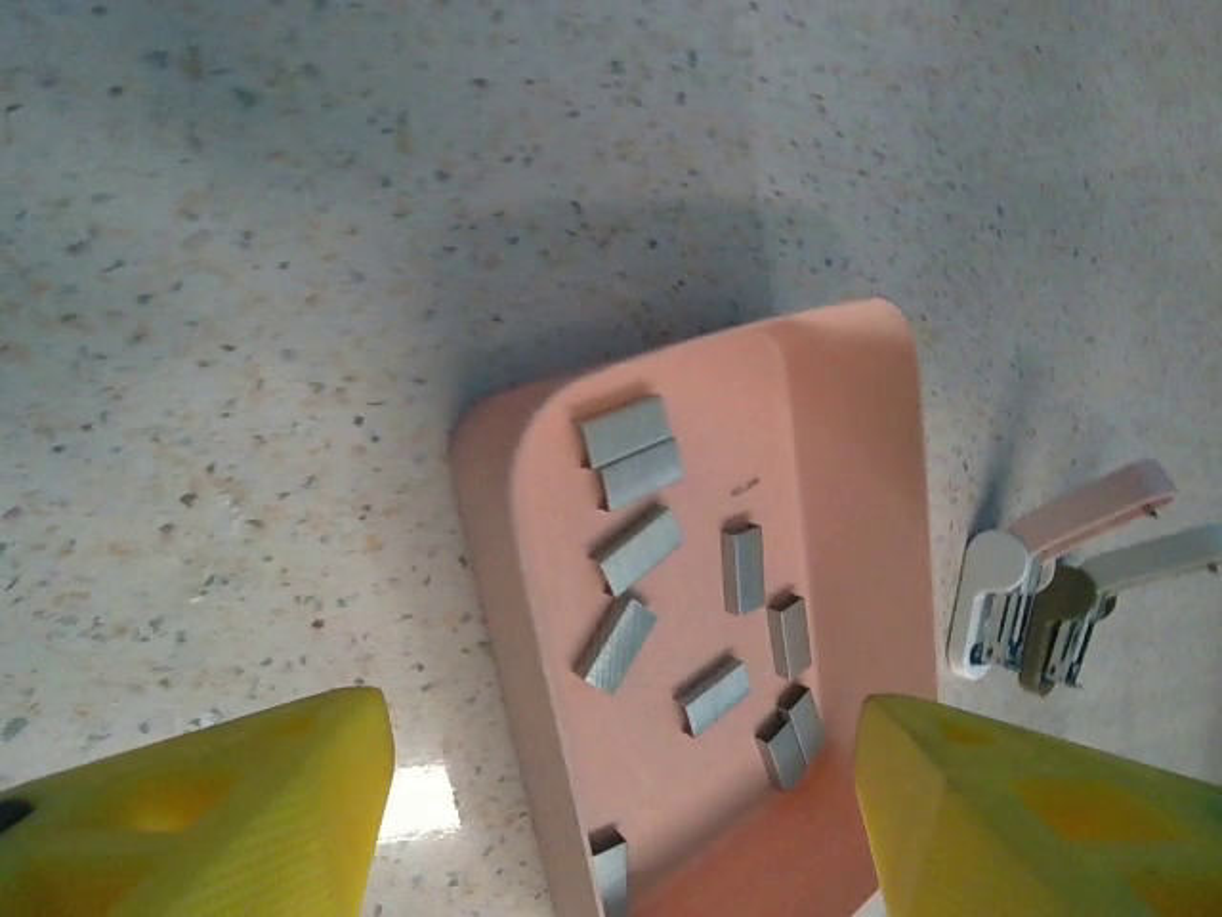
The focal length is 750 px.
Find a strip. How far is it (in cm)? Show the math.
Position in the image: (625, 625)
Edges: (592, 685), (639, 602)
Span in the image = √((639 − 592)² + (685 − 602)²) = 95 px
Real span ≈ 2.6 cm
Depth = focal length × real span / span in the image = 750 × 2.6 / 95 = 20.5 cm
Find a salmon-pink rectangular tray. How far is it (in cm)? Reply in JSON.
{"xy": [795, 411], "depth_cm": 23.9}
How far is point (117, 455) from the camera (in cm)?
13.6
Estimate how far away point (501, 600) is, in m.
0.163
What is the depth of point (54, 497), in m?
0.132
